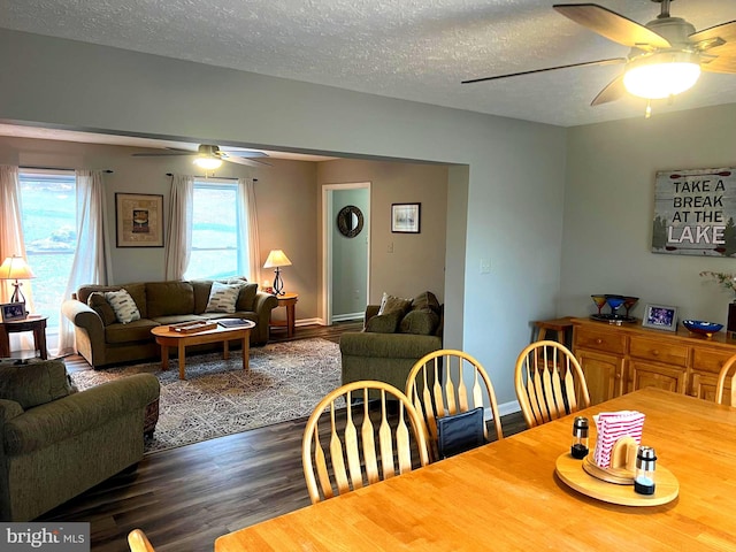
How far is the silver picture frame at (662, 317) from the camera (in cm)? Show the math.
Endpoints: (643, 315), (677, 320)
Real span ≈ 26.1 cm
Apparent span = √((677 − 643)² + (320 − 315)²) = 34 px
Focal length ≈ 530 px
Depth = focal length × real span / apparent span = 530 × 26.1 / 34 = 406.9 cm
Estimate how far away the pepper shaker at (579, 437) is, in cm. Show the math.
Endpoints: (580, 416), (579, 459)
Real span ≈ 15.2 cm
Apparent span = √((580 − 579)² + (459 − 416)²) = 43 px
Depth = focal length × real span / apparent span = 530 × 15.2 / 43 = 187.3 cm
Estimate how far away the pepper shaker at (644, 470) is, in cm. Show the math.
Endpoints: (646, 445), (644, 495)
Real span ≈ 15.2 cm
Apparent span = √((646 − 644)² + (495 − 445)²) = 50 px
Depth = focal length × real span / apparent span = 530 × 15.2 / 50 = 161.1 cm
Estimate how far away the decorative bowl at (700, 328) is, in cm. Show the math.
Endpoints: (682, 322), (722, 328)
Real span ≈ 28.6 cm
Apparent span = √((722 − 682)² + (328 − 322)²) = 40 px
Depth = focal length × real span / apparent span = 530 × 28.6 / 40 = 378.9 cm
